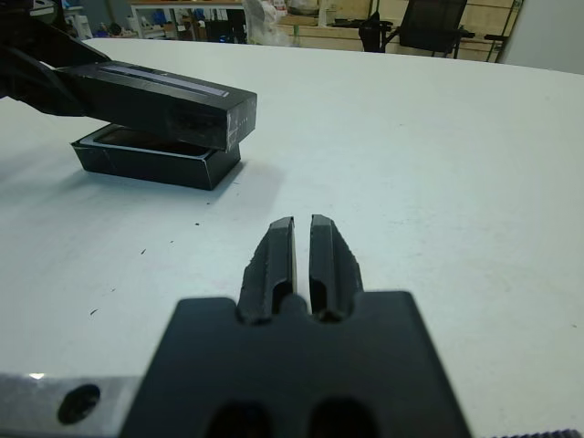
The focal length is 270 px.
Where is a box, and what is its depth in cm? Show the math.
Pixel: (156, 160)
Edge pixels: (72, 143), (232, 169)
Apparent size = √((232 − 72)² + (169 − 143)²) = 162 px
Real size ≈ 11.2 cm
Depth = focal length × real size / apparent size = 270 × 11.2 / 162 = 18.7 cm
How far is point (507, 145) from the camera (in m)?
0.252
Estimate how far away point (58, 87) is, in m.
0.162
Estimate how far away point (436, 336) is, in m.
0.112
